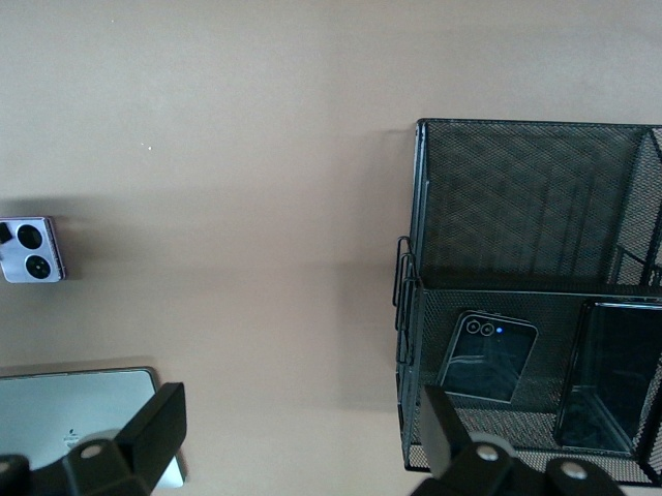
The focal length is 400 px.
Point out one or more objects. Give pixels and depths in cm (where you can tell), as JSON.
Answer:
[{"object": "small black phone", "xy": [488, 357], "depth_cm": 36.8}, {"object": "black mesh basket", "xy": [414, 311]}, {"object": "long slim black phone", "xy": [621, 377], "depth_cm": 36.9}]

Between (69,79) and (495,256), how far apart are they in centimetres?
53.4

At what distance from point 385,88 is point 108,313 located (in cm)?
45.9

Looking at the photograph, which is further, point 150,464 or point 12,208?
point 12,208

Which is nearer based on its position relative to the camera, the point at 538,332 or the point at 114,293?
the point at 538,332

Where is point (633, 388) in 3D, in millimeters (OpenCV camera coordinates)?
(282, 130, 372)

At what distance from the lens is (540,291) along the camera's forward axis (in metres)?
0.326

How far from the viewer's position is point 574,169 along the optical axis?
440mm

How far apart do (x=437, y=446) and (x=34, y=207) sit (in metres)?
0.566

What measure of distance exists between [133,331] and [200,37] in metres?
0.382

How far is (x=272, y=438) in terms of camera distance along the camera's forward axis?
0.585m

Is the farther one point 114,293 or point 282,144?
point 114,293

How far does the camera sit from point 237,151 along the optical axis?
461 millimetres

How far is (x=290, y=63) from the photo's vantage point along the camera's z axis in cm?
42.9

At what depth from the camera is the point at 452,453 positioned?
0.370 feet

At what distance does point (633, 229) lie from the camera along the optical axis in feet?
1.413

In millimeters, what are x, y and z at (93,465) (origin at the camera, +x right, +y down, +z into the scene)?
(-61, 55, 101)

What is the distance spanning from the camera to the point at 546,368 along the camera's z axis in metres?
0.374
